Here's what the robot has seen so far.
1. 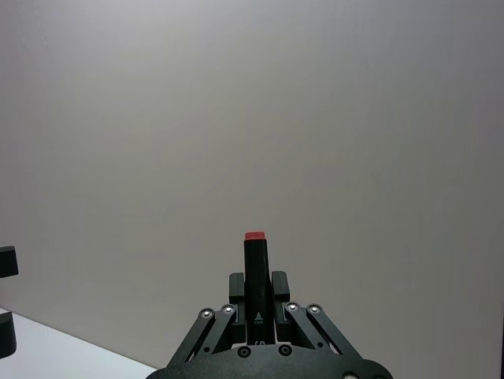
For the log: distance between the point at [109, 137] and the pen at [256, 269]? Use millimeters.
492 mm.
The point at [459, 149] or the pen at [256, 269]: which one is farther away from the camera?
The point at [459, 149].
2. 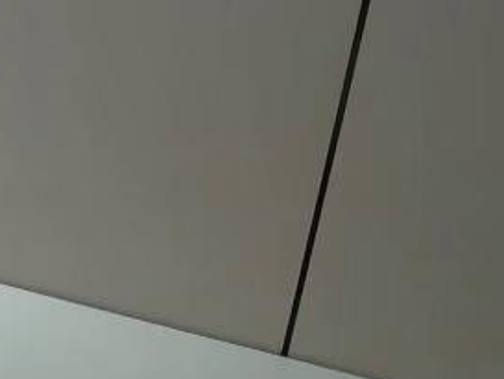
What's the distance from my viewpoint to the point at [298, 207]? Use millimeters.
457 mm.
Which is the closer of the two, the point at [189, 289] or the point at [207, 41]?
The point at [207, 41].
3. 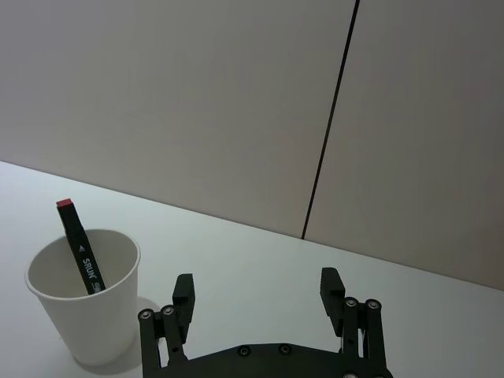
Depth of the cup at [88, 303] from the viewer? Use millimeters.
241 mm.
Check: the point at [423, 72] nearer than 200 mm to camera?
No.
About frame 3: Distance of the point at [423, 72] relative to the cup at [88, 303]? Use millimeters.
402 mm.
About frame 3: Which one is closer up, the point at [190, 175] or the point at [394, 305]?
The point at [394, 305].
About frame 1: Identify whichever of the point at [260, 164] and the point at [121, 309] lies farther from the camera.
The point at [121, 309].
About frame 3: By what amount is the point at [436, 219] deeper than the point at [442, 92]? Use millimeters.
75 mm.
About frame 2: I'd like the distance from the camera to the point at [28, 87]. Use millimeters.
454 mm.
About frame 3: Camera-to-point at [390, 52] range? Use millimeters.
344 mm.
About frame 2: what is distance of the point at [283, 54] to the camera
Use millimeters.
417 mm.
